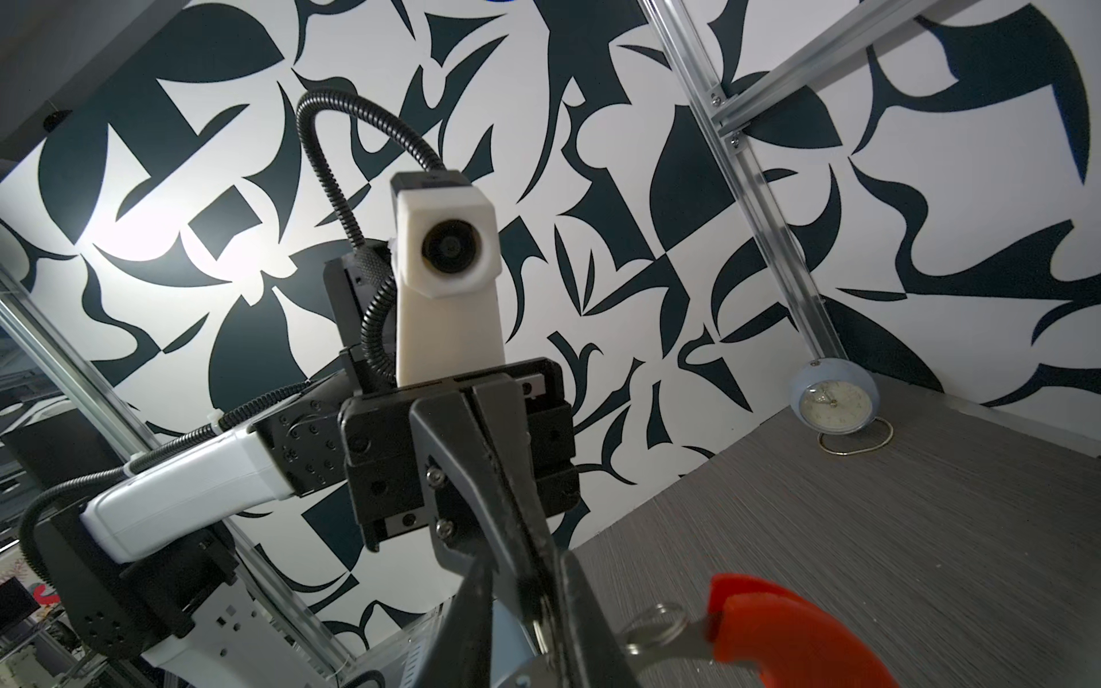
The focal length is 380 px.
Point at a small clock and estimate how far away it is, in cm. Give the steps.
Location: (835, 395)
Edges: (834, 358), (834, 434)
Span in the image = 434 - 358 = 76 px
Real span ~ 9.0 cm
Depth = focal length * real span / span in the image = 380 * 9.0 / 76 = 45.0 cm
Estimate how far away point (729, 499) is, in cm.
52.6
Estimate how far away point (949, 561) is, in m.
0.336
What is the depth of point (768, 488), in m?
0.502
